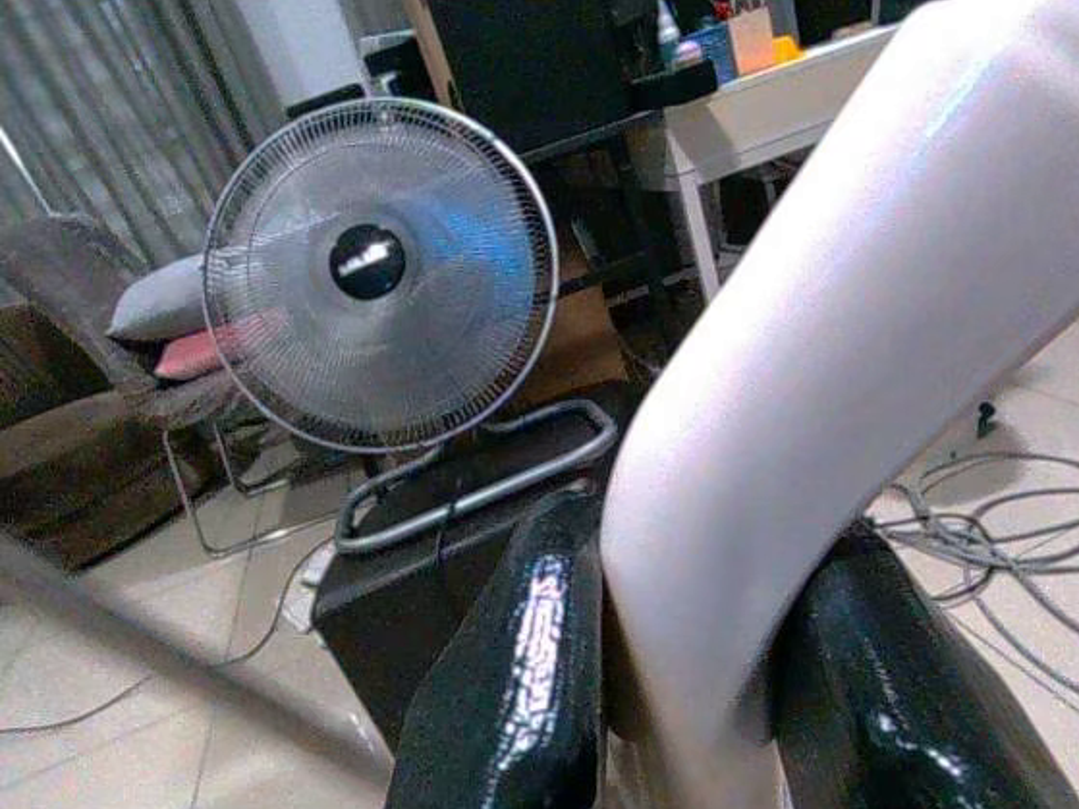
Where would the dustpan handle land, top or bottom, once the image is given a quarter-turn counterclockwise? bottom
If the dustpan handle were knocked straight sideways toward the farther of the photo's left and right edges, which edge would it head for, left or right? right
